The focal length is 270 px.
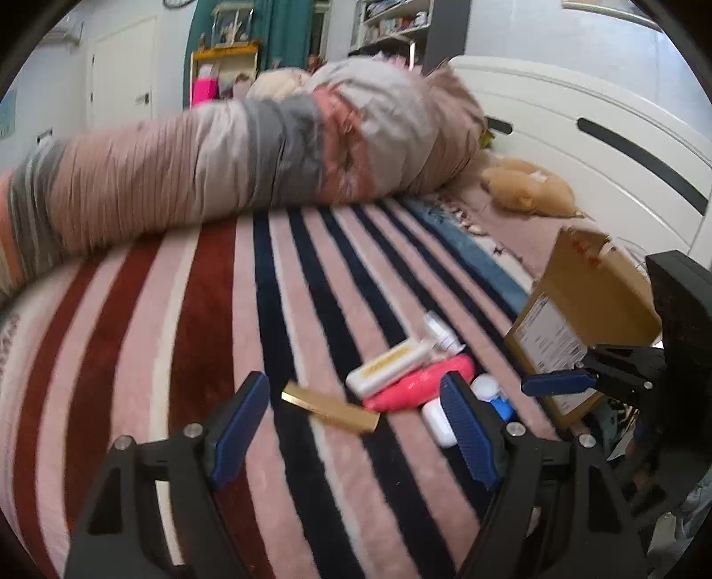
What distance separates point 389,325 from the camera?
0.331 meters

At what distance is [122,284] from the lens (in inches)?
12.42

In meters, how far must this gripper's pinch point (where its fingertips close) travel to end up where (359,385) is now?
0.123

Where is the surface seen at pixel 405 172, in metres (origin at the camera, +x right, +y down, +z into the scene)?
(0.113, -0.294, 0.566)

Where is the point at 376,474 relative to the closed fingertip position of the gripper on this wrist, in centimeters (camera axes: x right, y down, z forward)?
(1.8, 11.1, 6.6)

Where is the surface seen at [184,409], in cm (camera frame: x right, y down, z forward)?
(-16.4, 10.4, 20.9)

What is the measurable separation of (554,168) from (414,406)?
3.115ft

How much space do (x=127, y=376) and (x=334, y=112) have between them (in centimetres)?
56.0

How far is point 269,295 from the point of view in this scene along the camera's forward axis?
1.145ft

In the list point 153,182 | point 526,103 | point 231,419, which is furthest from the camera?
point 526,103

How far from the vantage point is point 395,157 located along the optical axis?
51.4 cm

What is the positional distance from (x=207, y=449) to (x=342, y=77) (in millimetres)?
680

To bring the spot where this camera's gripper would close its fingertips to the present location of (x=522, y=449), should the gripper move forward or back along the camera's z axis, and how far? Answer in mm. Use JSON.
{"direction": "back", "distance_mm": 69}

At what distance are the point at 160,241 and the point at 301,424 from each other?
17.06 inches

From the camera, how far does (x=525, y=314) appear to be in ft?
0.944

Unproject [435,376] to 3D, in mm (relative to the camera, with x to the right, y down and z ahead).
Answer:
(78, 73, 250)

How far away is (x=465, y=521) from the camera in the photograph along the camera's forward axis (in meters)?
0.163

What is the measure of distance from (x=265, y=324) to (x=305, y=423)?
13.3 centimetres

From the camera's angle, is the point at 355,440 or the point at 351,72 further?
the point at 351,72

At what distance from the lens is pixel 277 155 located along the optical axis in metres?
0.437

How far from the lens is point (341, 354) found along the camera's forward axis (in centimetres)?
29.1

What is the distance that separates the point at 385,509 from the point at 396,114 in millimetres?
612

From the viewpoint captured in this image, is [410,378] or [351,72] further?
[351,72]

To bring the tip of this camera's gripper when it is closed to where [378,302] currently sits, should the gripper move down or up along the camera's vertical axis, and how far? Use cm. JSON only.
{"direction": "up", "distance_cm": 3.4}

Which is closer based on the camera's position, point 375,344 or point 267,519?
point 267,519

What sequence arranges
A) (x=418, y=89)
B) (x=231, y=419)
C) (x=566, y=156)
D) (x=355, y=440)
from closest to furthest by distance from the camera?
1. (x=231, y=419)
2. (x=355, y=440)
3. (x=418, y=89)
4. (x=566, y=156)

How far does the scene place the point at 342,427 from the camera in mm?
228
